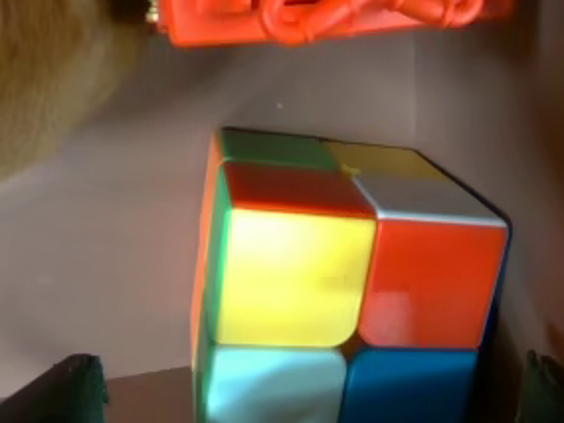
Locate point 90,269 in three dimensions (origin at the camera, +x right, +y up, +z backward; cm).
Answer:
(-4.5, -1.3, -15.6)

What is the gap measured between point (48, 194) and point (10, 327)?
0.035 meters

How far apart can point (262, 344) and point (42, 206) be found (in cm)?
6.7

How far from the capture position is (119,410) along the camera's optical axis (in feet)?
0.516

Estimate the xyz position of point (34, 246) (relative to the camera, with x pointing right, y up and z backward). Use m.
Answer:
(-0.056, -0.008, -0.151)

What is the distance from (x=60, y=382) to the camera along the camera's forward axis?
0.085 meters

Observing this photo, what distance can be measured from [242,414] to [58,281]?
6.4 cm

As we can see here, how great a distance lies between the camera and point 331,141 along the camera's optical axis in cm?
14.8

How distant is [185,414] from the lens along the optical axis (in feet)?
0.506

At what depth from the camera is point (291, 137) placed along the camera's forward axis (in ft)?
0.482

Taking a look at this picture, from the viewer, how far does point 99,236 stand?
0.501ft

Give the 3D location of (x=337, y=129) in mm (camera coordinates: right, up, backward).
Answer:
(13, 20, -152)

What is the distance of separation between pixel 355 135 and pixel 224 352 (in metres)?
0.066

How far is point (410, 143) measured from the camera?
6.09 inches

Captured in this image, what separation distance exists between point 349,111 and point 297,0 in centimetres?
7.6

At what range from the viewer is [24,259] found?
152 mm

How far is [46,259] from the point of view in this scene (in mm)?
153
